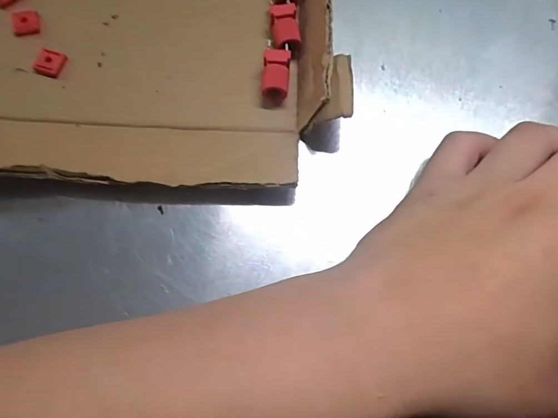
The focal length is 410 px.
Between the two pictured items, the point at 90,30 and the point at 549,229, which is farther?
the point at 90,30

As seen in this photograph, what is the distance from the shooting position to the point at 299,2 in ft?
0.73

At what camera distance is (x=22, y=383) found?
0.509ft

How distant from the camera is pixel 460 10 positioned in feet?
1.27

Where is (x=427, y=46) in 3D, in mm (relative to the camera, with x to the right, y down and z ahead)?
(148, -162, 410)

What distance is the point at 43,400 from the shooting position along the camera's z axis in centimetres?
17.2

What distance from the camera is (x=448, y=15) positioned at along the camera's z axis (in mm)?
393

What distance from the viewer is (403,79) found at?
42.5 centimetres

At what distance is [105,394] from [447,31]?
0.41 metres

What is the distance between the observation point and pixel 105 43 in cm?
22.7

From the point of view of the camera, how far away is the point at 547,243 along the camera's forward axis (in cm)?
13.9

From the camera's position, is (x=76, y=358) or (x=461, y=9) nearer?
(x=76, y=358)

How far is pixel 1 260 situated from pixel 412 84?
38.8 centimetres

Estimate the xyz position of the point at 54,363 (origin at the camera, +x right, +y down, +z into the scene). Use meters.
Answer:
(-0.100, 0.068, 0.182)

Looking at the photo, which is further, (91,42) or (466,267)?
(91,42)

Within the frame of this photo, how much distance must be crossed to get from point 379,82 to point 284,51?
0.25 m

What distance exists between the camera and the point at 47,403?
0.572ft

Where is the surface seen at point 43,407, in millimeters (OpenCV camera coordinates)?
(-97, 82, 170)

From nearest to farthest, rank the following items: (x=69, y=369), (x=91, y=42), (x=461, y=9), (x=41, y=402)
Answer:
(x=41, y=402) → (x=69, y=369) → (x=91, y=42) → (x=461, y=9)

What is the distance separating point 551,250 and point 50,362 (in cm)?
20.2

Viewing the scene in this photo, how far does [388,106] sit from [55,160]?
338mm

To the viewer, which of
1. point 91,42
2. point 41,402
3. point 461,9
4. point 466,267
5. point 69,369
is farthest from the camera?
point 461,9

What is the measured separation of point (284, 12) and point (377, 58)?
22.5cm
